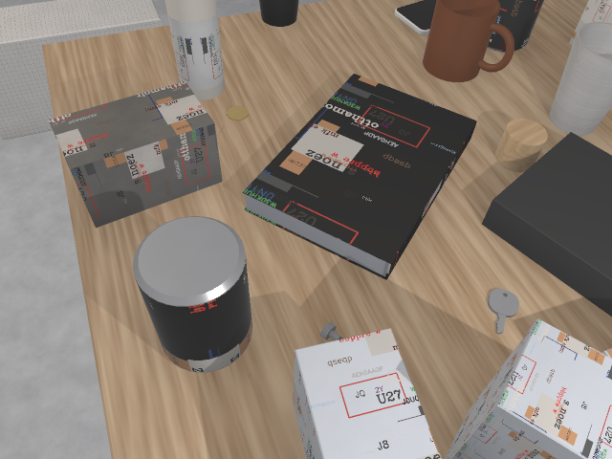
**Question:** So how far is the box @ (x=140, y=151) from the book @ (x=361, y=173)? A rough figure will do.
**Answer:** 21 cm.

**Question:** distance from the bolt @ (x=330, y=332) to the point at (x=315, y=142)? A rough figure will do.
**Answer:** 21 cm.

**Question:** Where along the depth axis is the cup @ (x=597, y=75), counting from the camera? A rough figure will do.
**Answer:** 55 cm.

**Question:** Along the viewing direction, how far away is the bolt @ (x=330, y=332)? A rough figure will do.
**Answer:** 44 cm.

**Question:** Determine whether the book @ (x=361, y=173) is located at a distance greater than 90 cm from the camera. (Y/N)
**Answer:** N.

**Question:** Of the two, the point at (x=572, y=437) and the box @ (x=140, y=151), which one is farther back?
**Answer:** The box @ (x=140, y=151).

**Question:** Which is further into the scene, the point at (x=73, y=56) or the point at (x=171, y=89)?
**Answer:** The point at (x=73, y=56).

